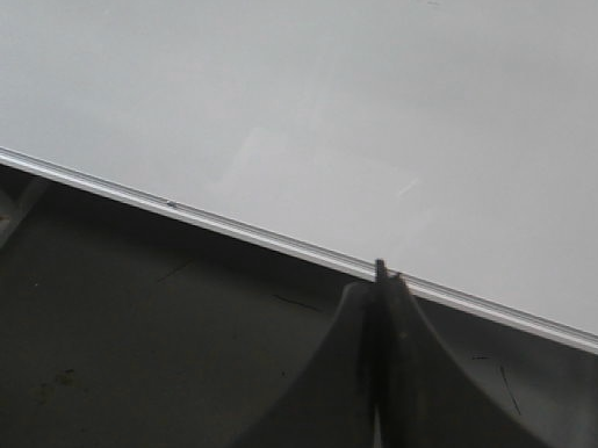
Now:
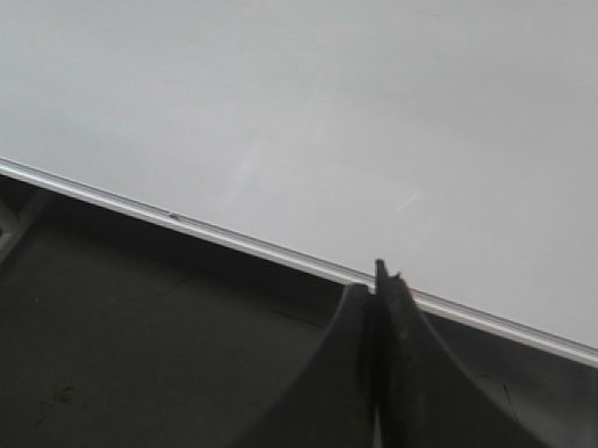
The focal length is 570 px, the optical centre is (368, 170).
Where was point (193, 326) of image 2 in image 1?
[193, 311]
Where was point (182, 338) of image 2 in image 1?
[182, 322]
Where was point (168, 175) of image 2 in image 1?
[166, 164]
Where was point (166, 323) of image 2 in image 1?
[166, 307]
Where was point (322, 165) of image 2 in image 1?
[319, 154]
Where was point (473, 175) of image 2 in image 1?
[470, 165]
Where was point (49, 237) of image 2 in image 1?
[47, 222]
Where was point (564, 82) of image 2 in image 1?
[562, 72]
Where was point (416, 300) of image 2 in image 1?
[413, 287]
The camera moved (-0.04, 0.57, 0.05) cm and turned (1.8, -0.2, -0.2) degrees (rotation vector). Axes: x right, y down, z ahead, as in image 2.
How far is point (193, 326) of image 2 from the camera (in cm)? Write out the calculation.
In image 1: (193, 311)
Lens distortion: small
Without the rotation = (193, 311) rotated by (-1.8, 0.2, 0.2) degrees = (193, 329)
Shift in y = 329 − 326 = 3 px, too small to triangulate
Estimated depth ≈ 120.5 cm
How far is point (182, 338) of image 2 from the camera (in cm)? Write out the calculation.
In image 1: (182, 322)
Lens distortion: small
Without the rotation = (182, 322) rotated by (-1.8, 0.2, 0.2) degrees = (182, 341)
Shift in y = 341 − 338 = 3 px, too small to triangulate
Estimated depth ≈ 119.2 cm
